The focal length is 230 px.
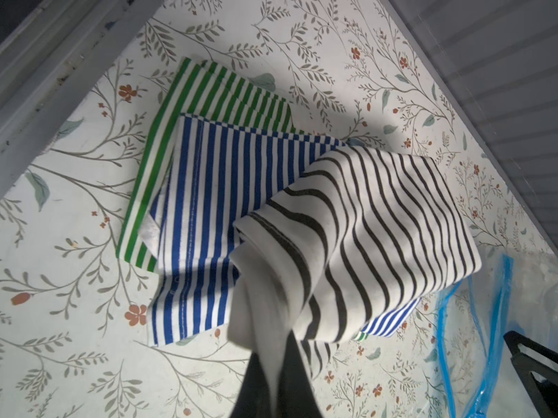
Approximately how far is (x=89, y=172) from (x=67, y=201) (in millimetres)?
27

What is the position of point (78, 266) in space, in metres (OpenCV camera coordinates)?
(-0.161, 0.043, 0.183)

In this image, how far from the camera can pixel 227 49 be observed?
0.236m

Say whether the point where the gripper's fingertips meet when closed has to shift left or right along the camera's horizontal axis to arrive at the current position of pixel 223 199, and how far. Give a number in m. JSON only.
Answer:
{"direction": "left", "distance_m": 0.039}

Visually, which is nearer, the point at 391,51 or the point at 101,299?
the point at 101,299

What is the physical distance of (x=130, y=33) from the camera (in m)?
0.201

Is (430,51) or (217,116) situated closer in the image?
(217,116)

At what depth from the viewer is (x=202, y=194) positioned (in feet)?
0.554

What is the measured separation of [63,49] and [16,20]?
0.145 ft

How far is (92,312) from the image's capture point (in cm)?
18.8

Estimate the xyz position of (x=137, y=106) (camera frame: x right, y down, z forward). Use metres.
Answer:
(-0.124, -0.084, 0.201)

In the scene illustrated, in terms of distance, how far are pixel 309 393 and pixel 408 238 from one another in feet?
0.566

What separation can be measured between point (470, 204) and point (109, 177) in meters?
0.537

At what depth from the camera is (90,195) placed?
0.612ft

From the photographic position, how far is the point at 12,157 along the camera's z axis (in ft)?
0.573

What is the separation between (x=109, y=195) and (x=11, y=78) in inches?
4.98

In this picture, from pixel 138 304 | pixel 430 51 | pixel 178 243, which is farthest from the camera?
pixel 430 51

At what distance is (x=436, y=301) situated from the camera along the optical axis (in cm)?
39.0

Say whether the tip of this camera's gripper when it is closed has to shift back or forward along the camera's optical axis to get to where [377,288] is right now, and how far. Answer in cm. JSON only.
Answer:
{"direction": "forward", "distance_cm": 7.7}

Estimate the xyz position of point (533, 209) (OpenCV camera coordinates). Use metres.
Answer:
(0.597, 0.000, 0.571)

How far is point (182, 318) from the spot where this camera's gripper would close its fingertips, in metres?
0.094

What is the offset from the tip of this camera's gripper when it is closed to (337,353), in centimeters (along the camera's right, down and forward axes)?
(7.6, 12.2, 20.5)

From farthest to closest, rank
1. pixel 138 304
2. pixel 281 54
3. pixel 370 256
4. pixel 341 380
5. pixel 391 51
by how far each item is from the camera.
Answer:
pixel 391 51, pixel 341 380, pixel 281 54, pixel 138 304, pixel 370 256

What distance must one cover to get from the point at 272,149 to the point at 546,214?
0.729 meters

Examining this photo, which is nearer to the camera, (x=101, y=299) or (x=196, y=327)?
(x=196, y=327)

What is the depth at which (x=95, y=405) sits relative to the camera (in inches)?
7.50

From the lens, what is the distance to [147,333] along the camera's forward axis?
0.205 m
